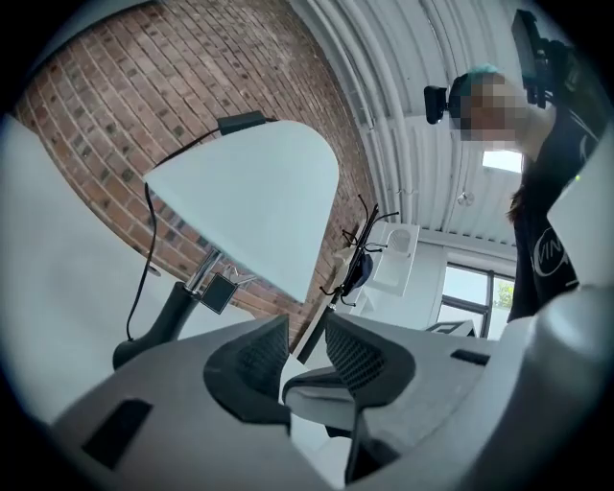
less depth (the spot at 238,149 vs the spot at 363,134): the spot at 238,149
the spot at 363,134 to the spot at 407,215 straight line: 1.17 meters
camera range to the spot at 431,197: 1.69 meters
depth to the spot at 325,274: 1.21 meters
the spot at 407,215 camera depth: 1.73 meters
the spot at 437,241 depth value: 1.97 meters
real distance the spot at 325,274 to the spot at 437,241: 2.20 meters
